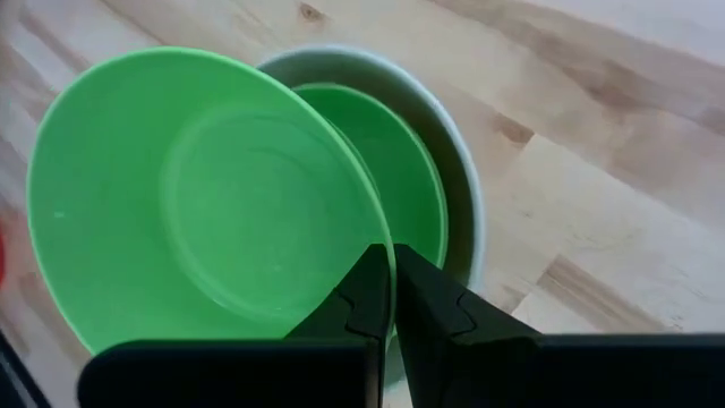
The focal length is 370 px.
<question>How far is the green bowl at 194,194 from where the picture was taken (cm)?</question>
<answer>14.9cm</answer>
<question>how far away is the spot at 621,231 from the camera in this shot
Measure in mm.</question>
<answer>170mm</answer>
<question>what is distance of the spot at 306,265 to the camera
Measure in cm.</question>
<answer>14.6cm</answer>
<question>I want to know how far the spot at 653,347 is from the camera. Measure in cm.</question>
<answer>3.4cm</answer>
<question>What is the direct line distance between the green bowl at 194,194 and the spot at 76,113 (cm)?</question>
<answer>4.7cm</answer>
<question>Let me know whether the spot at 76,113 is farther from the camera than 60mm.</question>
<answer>yes</answer>
